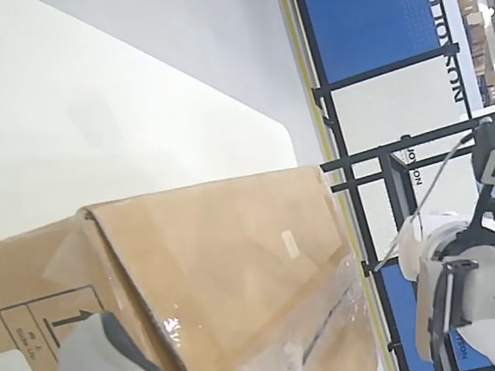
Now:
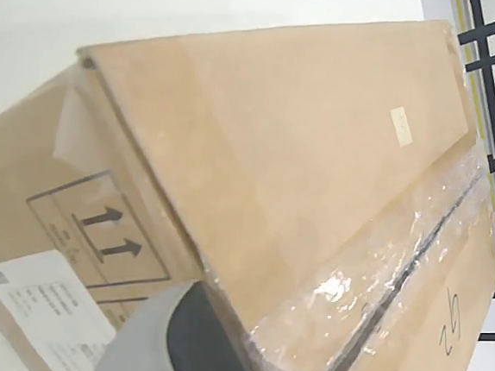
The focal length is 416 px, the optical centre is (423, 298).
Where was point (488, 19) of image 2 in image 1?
[350, 150]
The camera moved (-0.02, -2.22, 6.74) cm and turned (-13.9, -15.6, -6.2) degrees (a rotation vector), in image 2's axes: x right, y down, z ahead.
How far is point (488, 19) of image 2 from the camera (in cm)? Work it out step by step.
Match in image 1: (350, 150)
Lens distortion: too large to triangulate
Depth ~ 275.0 cm
